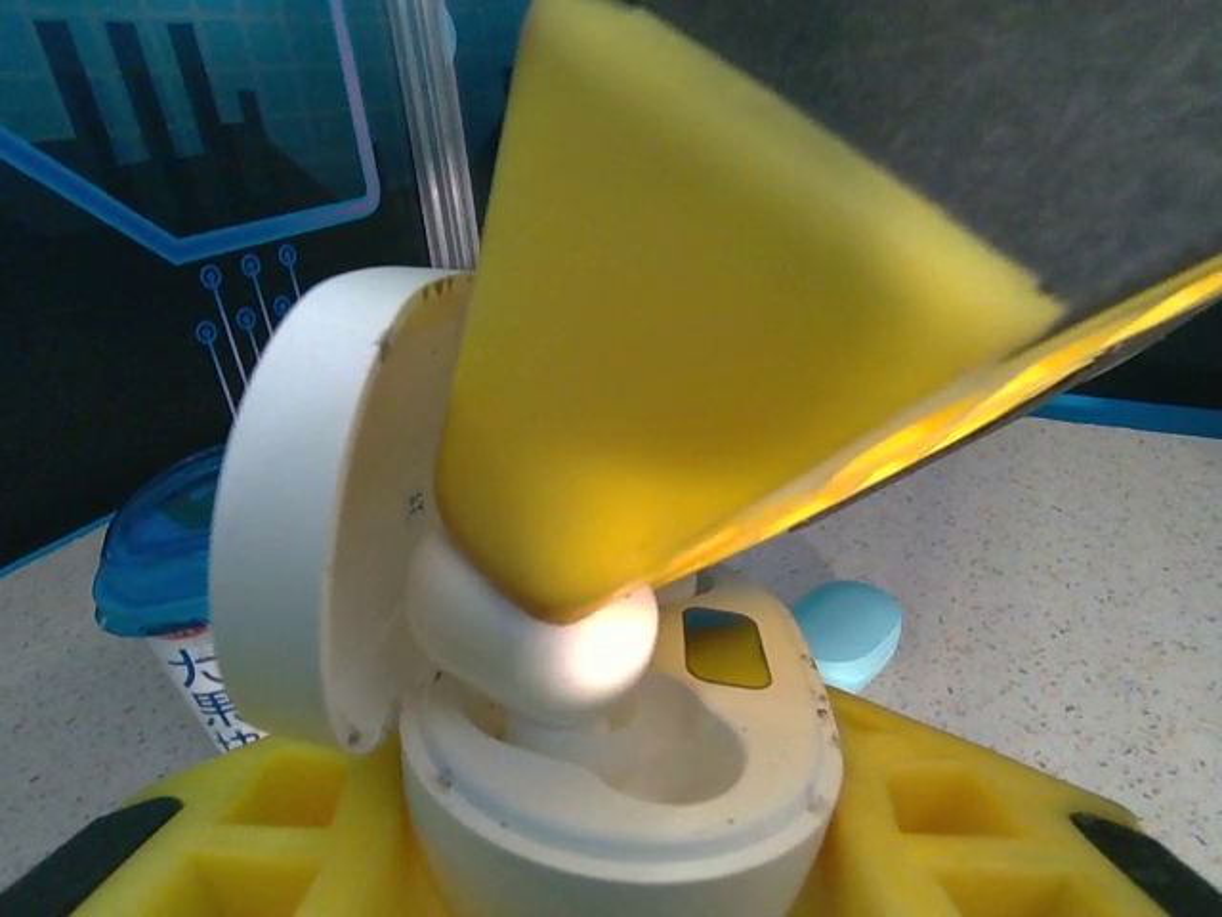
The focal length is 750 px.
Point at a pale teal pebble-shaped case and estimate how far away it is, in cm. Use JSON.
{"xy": [841, 633], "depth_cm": 30.7}
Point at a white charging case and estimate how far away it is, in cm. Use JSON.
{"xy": [631, 767], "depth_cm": 6.0}
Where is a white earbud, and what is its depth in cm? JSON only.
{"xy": [556, 640], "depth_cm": 5.6}
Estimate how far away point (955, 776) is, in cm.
6.6
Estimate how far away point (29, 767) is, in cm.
30.6
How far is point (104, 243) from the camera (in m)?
0.497
